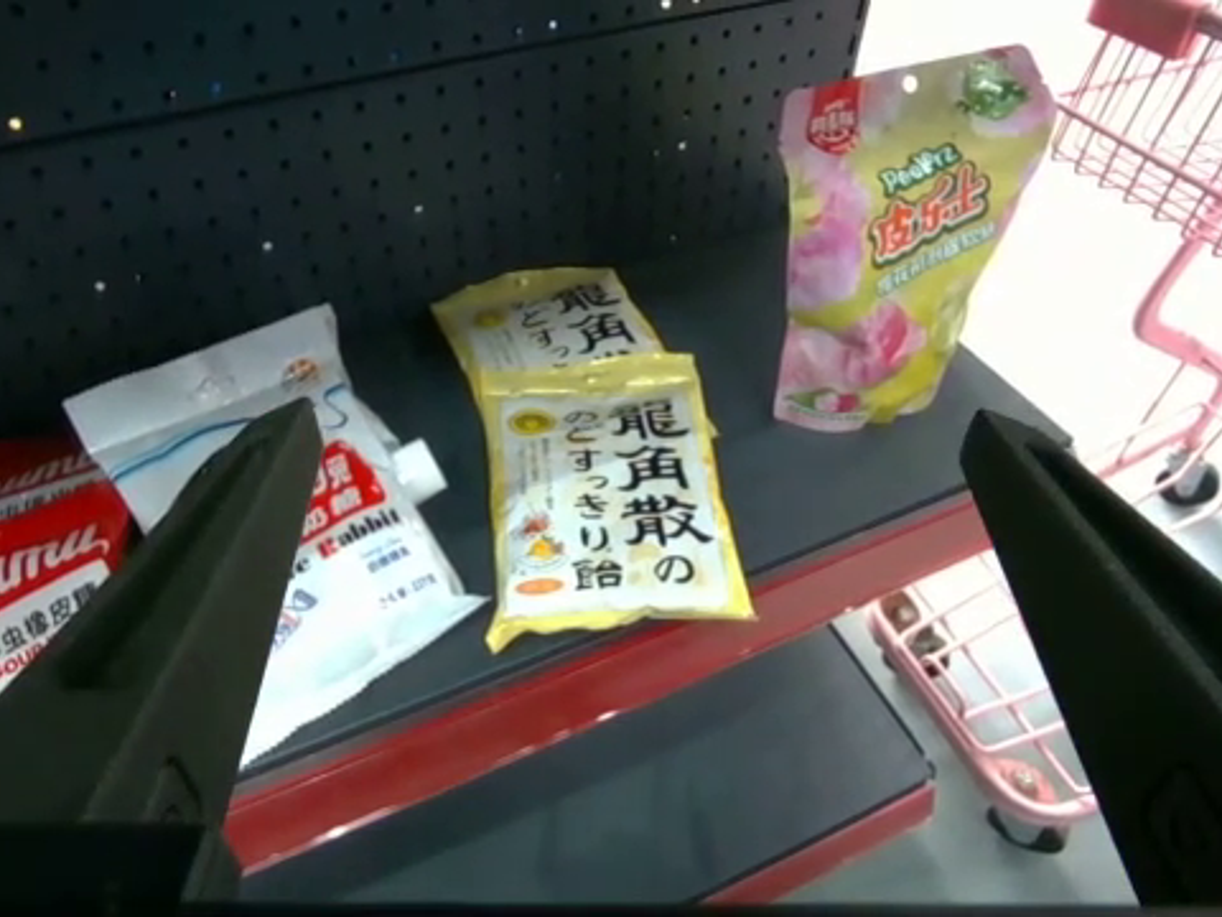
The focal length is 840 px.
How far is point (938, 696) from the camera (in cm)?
81.1
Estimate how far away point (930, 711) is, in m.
0.820
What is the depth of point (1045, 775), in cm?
78.6
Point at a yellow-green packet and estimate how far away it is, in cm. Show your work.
Pixel: (617, 556)
Edge pixels: (491, 511), (718, 482)
Apparent size = sqrt((718 - 491)^2 + (511 - 482)^2) = 229 px
Actual size ≈ 12.4 cm
Distance from the camera = focal length * actual size / apparent size = 840 * 12.4 / 229 = 45.5 cm
